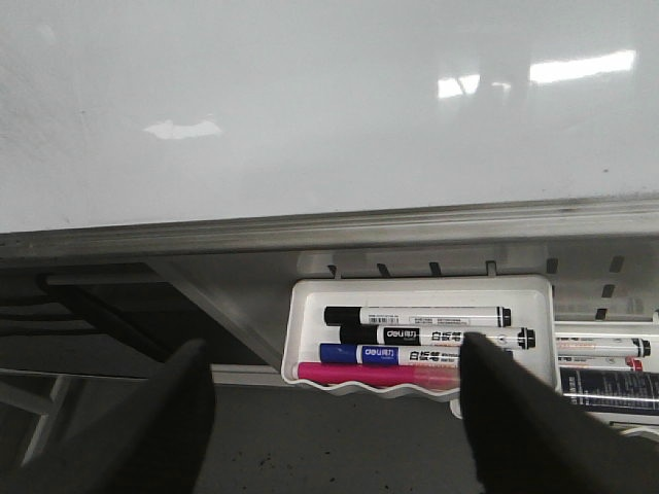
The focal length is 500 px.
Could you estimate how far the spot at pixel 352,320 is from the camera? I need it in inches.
It's 16.0 inches away.
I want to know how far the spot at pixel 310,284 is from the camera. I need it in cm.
It's roughly 42.6 centimeters from the lens.
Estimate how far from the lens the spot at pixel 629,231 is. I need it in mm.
The spot at pixel 629,231 sits about 222 millimeters away.
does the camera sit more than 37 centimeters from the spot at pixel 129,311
yes
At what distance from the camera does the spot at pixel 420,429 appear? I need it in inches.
Approximately 40.2 inches.
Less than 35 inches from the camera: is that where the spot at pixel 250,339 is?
yes
